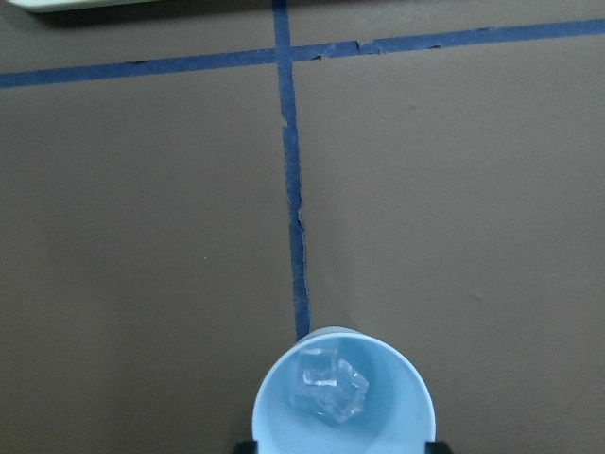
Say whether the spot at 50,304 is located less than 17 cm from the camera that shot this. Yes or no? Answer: No.
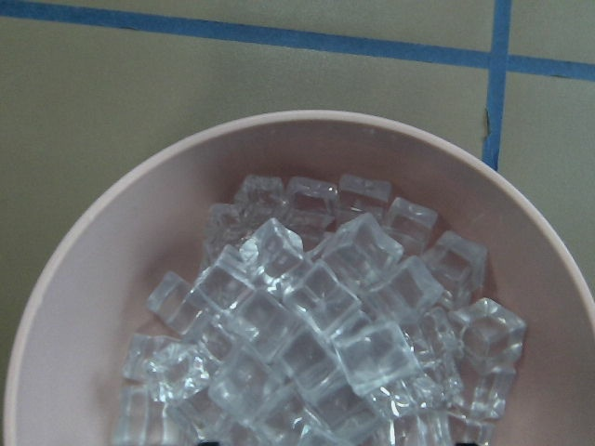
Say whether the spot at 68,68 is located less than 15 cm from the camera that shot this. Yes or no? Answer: No.
